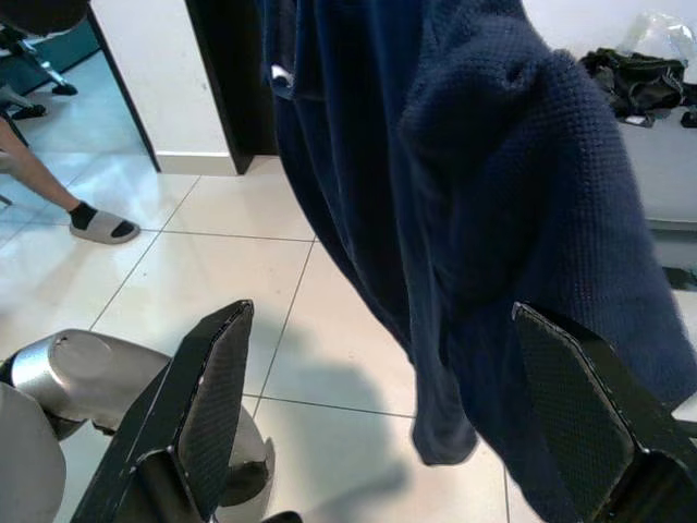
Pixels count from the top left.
point (x=119, y=373) depth: 0.424 m
nearer the camera, point (x=677, y=457) or point (x=224, y=440): point (x=677, y=457)
dist point (x=119, y=373) to point (x=677, y=457): 0.456 m
farther of point (x=198, y=333) and point (x=158, y=475): point (x=198, y=333)
depth at point (x=540, y=123): 0.093 m
measured depth of point (x=566, y=121): 0.090 m
